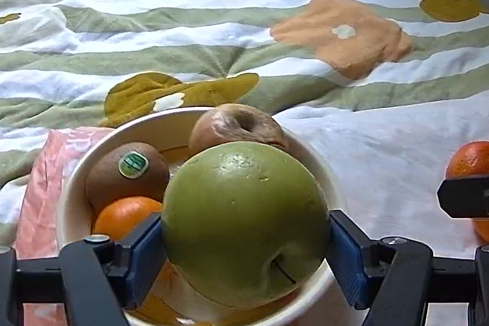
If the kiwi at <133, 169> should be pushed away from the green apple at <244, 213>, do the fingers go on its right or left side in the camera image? right
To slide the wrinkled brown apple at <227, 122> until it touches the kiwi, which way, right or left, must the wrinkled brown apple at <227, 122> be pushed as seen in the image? left
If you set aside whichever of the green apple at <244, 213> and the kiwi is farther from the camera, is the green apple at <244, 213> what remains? yes
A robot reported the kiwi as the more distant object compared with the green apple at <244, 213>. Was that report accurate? yes
